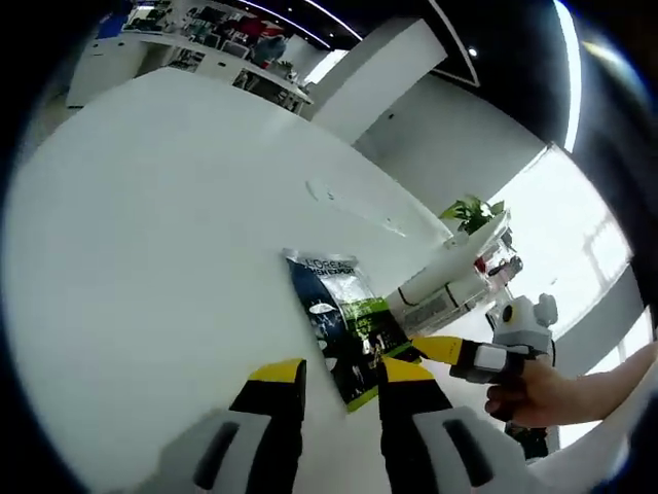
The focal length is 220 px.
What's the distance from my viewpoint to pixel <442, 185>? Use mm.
About 2377 millimeters
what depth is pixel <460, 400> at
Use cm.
About 24.5 centimeters
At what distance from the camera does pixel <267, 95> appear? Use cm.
About 222.0 centimeters
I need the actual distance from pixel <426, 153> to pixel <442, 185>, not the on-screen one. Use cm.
About 55.4 centimeters
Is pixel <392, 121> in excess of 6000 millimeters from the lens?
No
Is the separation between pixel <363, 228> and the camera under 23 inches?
Yes
